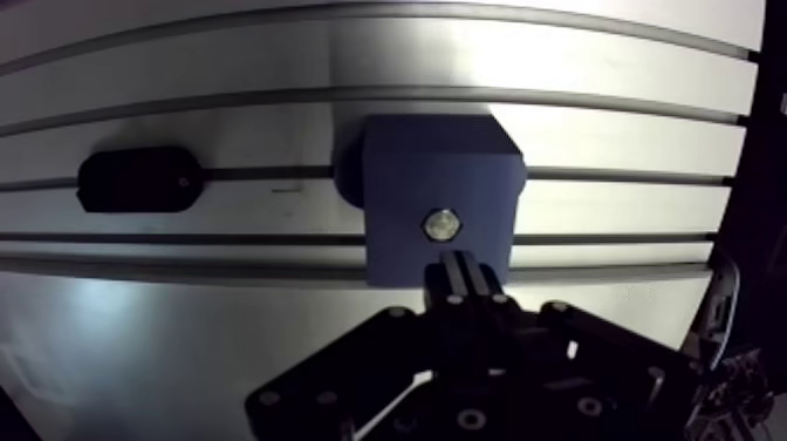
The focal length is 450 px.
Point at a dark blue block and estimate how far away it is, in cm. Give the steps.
Location: (444, 163)
Opposite edges: (364, 201), (517, 201)
Apparent size = 517 - 364 = 153 px
Actual size: about 7.3 cm
Depth = focal length * actual size / apparent size = 450 * 7.3 / 153 = 21.5 cm
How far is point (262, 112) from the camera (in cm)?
26.3
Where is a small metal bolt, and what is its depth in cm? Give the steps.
Location: (440, 226)
Opposite edges: (429, 238), (455, 212)
Apparent size = sqrt((455 - 429)^2 + (238 - 212)^2) = 37 px
Actual size: about 1.8 cm
Depth = focal length * actual size / apparent size = 450 * 1.8 / 37 = 21.9 cm
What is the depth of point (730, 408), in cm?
147.8
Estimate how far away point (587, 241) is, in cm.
30.3
